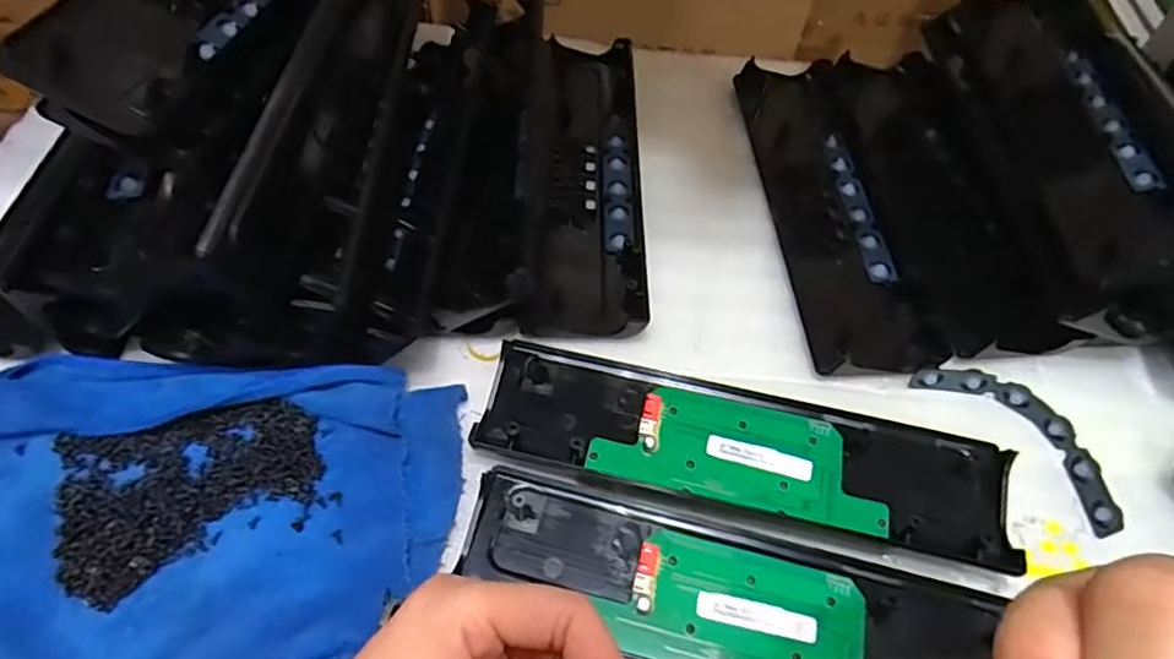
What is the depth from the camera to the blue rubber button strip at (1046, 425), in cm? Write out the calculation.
Edge pixels: (923, 369), (1122, 529)
Physical size parallel to the image plane ~ 12.7 cm
Apparent size = sqrt((1122 - 923)**2 + (529 - 369)**2) = 255 px
Focal length ~ 700 px
Depth = focal length * physical size / apparent size = 700 * 12.7 / 255 = 34.9 cm
